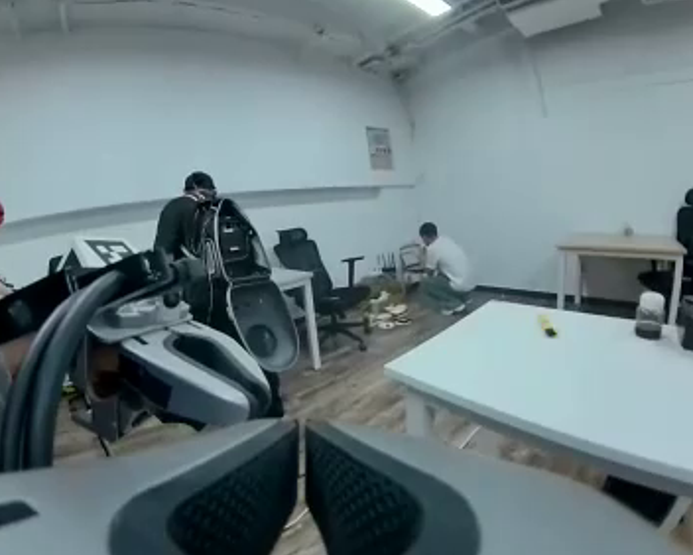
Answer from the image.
Operator: What is the depth value of point (x=247, y=370)? Tell me briefly.
Robot: The estimated depth of point (x=247, y=370) from the camera is 0.18 metres.
Operator: Is point (x=329, y=357) nearer to the camera than point (x=489, y=235), or the other way round? Tell me briefly.
Robot: Between point (x=329, y=357) and point (x=489, y=235), the nearer to the camera turns out to be point (x=329, y=357).
Operator: what's the real distance point (x=489, y=235) to point (x=103, y=158)
Tell me briefly.
Robot: The distance from point (x=489, y=235) to point (x=103, y=158) is 3.89 metres.
Operator: i need the depth for point (x=103, y=158)
Tell me briefly.
Robot: Seen from the camera, point (x=103, y=158) lies at a depth of 1.69 metres.
Operator: What depth would a depth sensor at the camera report for point (x=142, y=81)? Tell me briefly.
Robot: The depth of point (x=142, y=81) is 1.79 metres.
Operator: Which is closer: point (x=375, y=61), point (x=276, y=227)? Tell me briefly.
Robot: Of point (x=375, y=61) and point (x=276, y=227), the shallower in depth is point (x=276, y=227).
